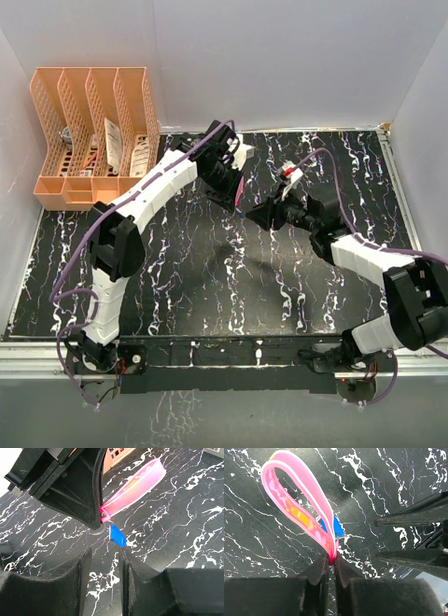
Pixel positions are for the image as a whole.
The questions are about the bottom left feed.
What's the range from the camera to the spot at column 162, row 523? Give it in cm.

30.0 centimetres

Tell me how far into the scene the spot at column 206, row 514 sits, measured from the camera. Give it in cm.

27.8 centimetres

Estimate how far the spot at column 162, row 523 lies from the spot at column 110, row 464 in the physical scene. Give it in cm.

26.1 centimetres

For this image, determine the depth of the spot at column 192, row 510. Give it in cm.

29.1 centimetres

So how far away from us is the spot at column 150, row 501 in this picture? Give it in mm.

335 millimetres

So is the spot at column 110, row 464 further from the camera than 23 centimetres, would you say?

yes

